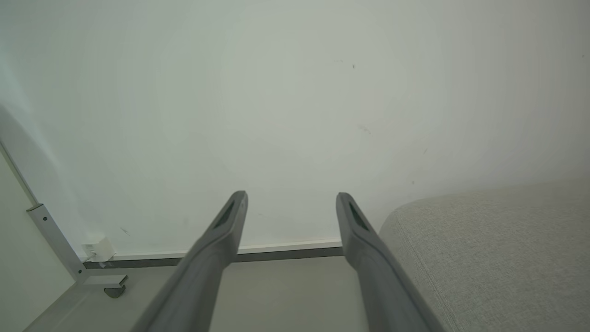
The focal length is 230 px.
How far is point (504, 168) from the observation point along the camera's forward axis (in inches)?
25.06

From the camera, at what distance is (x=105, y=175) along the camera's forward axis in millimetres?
770

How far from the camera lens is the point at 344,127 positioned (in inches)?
24.73

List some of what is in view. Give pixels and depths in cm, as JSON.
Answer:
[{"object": "seat", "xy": [489, 248], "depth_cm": 28.4}]

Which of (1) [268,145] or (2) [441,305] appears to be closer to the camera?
(2) [441,305]

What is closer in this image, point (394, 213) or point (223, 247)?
point (223, 247)

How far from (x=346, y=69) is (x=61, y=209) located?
1165 mm

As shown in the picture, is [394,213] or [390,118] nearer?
[394,213]

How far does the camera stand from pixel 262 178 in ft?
2.356

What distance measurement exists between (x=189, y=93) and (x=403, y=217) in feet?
2.042

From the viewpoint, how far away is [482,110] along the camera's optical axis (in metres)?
0.574

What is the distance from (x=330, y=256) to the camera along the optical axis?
826 millimetres

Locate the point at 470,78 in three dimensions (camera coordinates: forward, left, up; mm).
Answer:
(546, -443, 261)

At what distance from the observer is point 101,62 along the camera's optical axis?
2.011 ft

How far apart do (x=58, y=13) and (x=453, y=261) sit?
3.478 feet

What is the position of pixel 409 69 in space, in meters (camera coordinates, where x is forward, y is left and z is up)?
(0.552, -0.287, 0.282)

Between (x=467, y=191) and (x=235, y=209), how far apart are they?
0.805 m

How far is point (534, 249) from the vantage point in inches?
10.17
